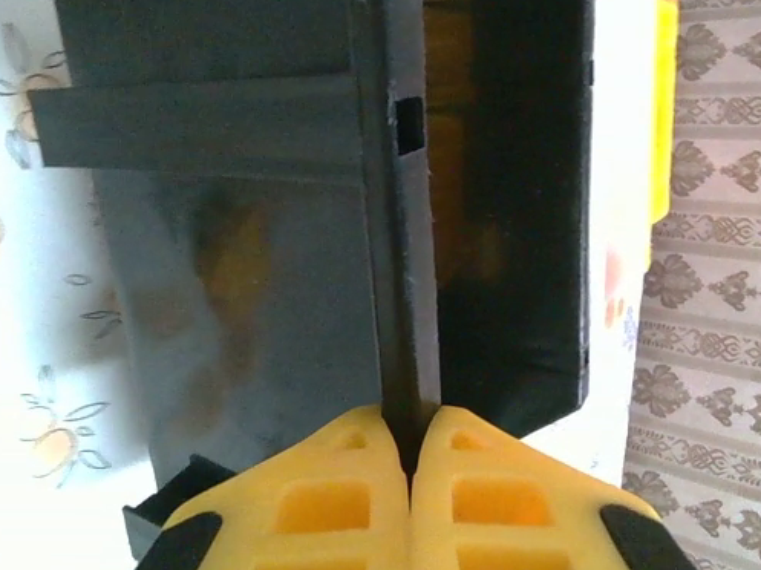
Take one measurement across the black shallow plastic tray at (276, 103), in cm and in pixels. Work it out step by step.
Physical span ~ 13.1 cm
Opposite edges: (94, 176), (588, 154)
Span in the image = sqrt((588 - 94)**2 + (176 - 154)**2) = 494 px
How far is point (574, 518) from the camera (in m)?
0.066
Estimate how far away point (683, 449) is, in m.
0.730
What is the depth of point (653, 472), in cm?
75.1
